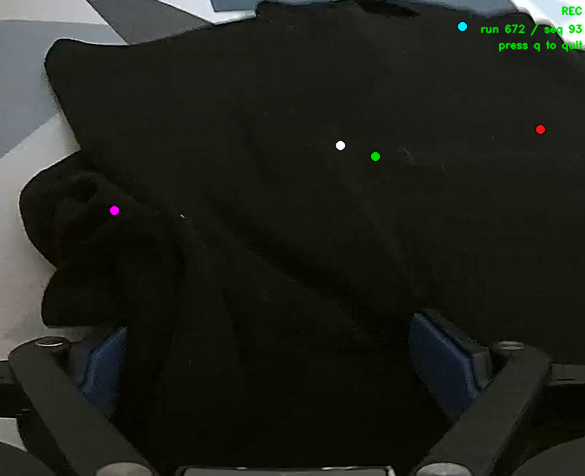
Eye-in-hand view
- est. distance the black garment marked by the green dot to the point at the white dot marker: 0.5 inches
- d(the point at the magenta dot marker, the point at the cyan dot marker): 7.5 inches
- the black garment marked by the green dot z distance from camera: 7.3 inches
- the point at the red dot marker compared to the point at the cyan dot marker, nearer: The point at the red dot marker
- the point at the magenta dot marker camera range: 6.0 inches
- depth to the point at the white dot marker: 7.4 inches
